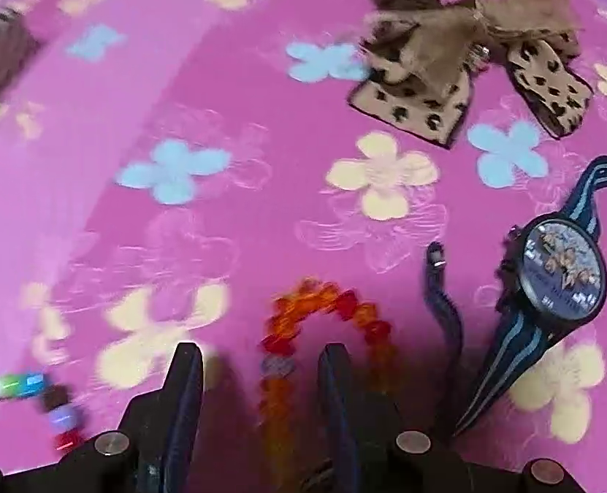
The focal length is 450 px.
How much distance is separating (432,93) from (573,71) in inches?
3.68

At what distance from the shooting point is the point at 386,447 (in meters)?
0.08

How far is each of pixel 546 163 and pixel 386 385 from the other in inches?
4.50

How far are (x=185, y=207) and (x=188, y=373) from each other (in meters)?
0.08

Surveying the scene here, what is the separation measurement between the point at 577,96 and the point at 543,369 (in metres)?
0.13

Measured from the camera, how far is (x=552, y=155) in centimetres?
16.9

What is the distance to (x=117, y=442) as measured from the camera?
74mm

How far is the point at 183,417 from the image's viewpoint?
3.42 inches

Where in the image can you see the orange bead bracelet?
(321, 318)

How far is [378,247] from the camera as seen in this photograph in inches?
6.02

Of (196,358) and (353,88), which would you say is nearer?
(196,358)

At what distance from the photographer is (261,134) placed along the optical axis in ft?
0.60

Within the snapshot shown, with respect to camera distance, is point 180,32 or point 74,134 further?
point 180,32

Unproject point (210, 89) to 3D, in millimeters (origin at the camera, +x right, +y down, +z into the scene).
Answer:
(-43, -74, 200)

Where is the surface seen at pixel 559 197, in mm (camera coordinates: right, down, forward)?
(103, -19, 159)

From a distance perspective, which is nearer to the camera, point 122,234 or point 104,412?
point 104,412

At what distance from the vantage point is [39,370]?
136mm

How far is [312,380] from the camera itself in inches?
5.19
